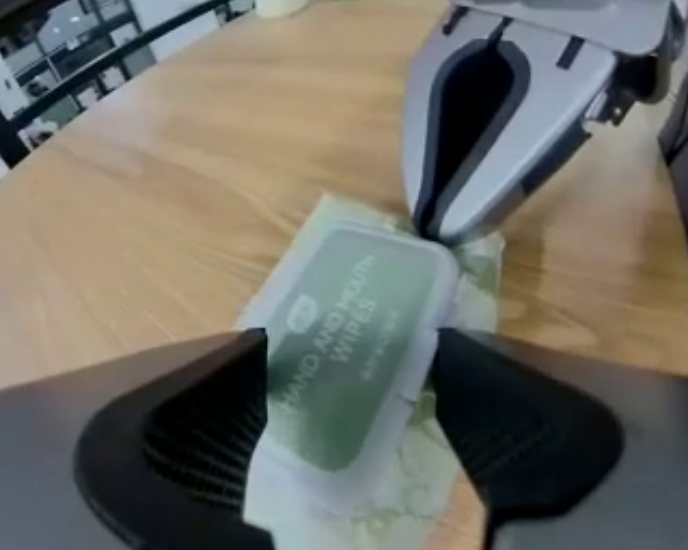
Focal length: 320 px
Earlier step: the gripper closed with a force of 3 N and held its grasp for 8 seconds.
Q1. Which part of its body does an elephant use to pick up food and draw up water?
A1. An elephant uses its trunk to pick up food and draw up water.

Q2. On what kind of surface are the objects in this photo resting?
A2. The objects are resting on a light brown wooden tabletop.

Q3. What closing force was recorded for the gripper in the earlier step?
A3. 3 N

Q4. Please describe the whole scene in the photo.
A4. A pale green pack of hand and mouth wipes with a plastic lid lies on a wooden table between two dark gripper fingers. Another gripper, grey with black edging, reaches in from the upper right and touches the pack near its far end. Part of a room with dark railings or frames is visible in the upper left.

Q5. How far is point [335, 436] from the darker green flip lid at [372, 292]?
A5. About 51 millimeters apart.

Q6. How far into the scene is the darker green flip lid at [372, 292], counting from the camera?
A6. Estimated at 125 millimeters.

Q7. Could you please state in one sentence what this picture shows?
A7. The picture shows a pack of hand and mouth wipes on a wooden table, with gripper fingers in the foreground and a second grey gripper at the pack's far end.

